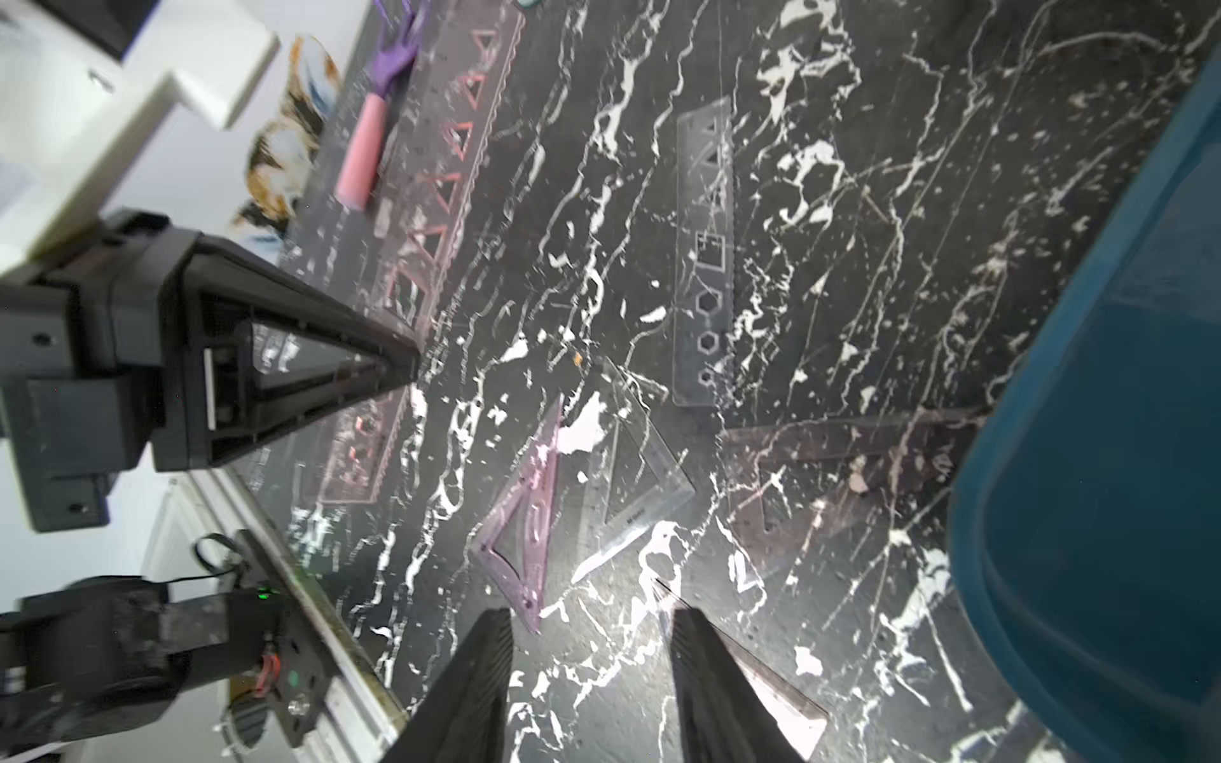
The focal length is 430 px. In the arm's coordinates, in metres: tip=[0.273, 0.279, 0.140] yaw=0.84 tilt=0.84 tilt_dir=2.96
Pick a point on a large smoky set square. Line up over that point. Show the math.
Large smoky set square: at (858, 446)
Going straight down, the gripper lands at: (731, 559)
Offset right in the picture ≈ 0.057 m
Offset up in the picture ≈ 0.047 m
Picture right, in the arm's axes = (cos(yaw), sin(yaw)) = (cos(0.84), sin(0.84)) = (0.667, 0.745)
Picture up, in the arm's axes = (-sin(yaw), cos(yaw)) = (-0.745, 0.667)
Move = offset right * picture right + offset up * picture up = 0.057 * (0.667, 0.745) + 0.047 * (-0.745, 0.667) = (0.003, 0.074) m
Target = tip + move = (0.273, 0.279) + (0.003, 0.074) = (0.276, 0.353) m
Distance to move = sqrt(0.003^2 + 0.074^2) = 0.074 m
Lined up before moving (within 0.02 m)? 0.074 >= 0.02, so no
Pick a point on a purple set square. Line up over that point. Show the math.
Purple set square: at (540, 516)
Going straight down, the gripper lands at: (731, 559)
Offset right in the picture ≈ -0.113 m
Offset up in the picture ≈ 0.015 m
Picture right, in the arm's axes = (cos(yaw), sin(yaw)) = (cos(0.84), sin(0.84)) = (0.667, 0.745)
Picture up, in the arm's axes = (-sin(yaw), cos(yaw)) = (-0.745, 0.667)
Move = offset right * picture right + offset up * picture up = -0.113 * (0.667, 0.745) + 0.015 * (-0.745, 0.667) = (-0.087, -0.074) m
Target = tip + move = (0.273, 0.279) + (-0.087, -0.074) = (0.186, 0.205) m
Distance to move = sqrt((-0.087)^2 + (-0.074)^2) = 0.114 m
Lined up before moving (within 0.02 m)? 0.114 >= 0.02, so no
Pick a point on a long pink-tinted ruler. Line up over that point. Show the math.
Long pink-tinted ruler: at (448, 144)
Going straight down, the gripper lands at: (731, 559)
Offset right in the picture ≈ -0.218 m
Offset up in the picture ≈ 0.302 m
Picture right, in the arm's axes = (cos(yaw), sin(yaw)) = (cos(0.84), sin(0.84)) = (0.667, 0.745)
Picture up, in the arm's axes = (-sin(yaw), cos(yaw)) = (-0.745, 0.667)
Move = offset right * picture right + offset up * picture up = -0.218 * (0.667, 0.745) + 0.302 * (-0.745, 0.667) = (-0.370, 0.039) m
Target = tip + move = (0.273, 0.279) + (-0.370, 0.039) = (-0.097, 0.318) m
Distance to move = sqrt((-0.370)^2 + 0.039^2) = 0.372 m
Lined up before moving (within 0.02 m)? 0.372 >= 0.02, so no
